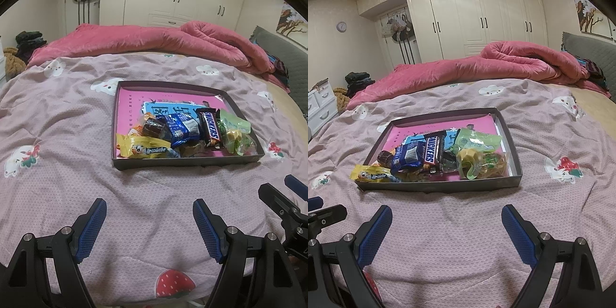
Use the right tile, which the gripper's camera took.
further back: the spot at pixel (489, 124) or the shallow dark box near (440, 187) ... The spot at pixel (489, 124)
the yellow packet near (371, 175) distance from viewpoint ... 21.8 centimetres
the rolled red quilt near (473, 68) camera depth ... 67.5 centimetres
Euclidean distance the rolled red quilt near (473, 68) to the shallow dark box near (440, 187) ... 68.7 centimetres
